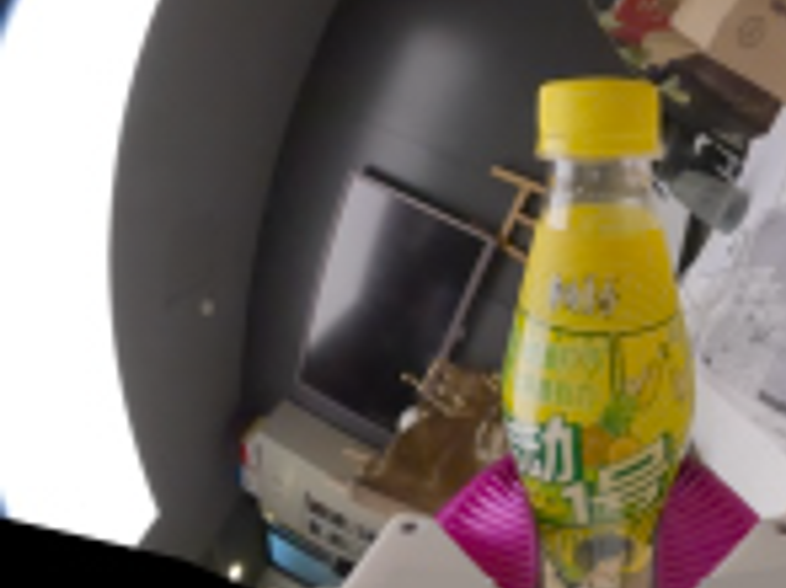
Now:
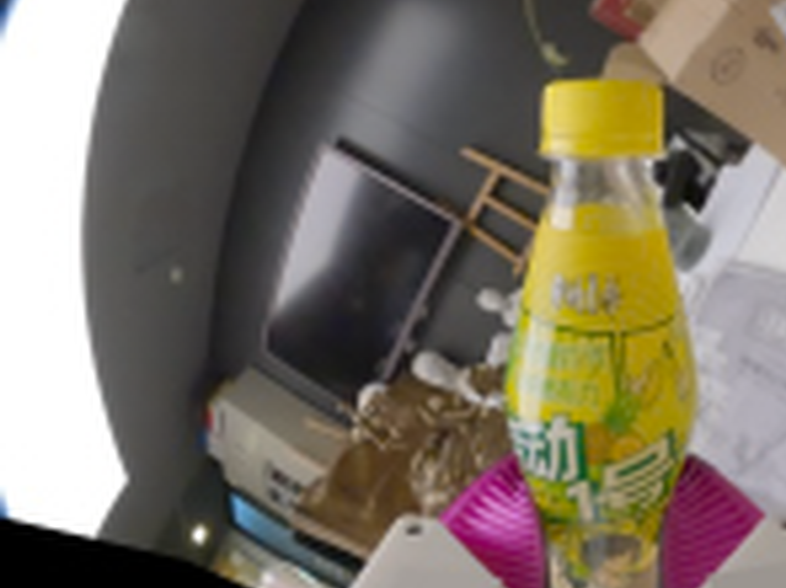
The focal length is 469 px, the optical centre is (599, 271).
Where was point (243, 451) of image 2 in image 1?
[280, 484]
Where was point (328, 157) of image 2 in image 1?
[358, 184]
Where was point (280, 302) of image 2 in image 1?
[313, 334]
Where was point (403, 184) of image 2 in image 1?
[433, 206]
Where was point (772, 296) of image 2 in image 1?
out of view
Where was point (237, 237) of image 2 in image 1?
[268, 270]
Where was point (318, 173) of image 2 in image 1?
[349, 199]
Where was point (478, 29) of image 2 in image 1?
[497, 51]
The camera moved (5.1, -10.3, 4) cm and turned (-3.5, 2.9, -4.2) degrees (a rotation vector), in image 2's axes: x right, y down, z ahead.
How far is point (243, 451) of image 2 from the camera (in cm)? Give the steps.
Same point in image 1: (280, 484)
Lens distortion: too large to triangulate
Depth ≈ 253.1 cm
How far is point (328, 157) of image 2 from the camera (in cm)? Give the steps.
Same point in image 1: (358, 184)
Lens distortion: too large to triangulate
Depth ≈ 212.9 cm
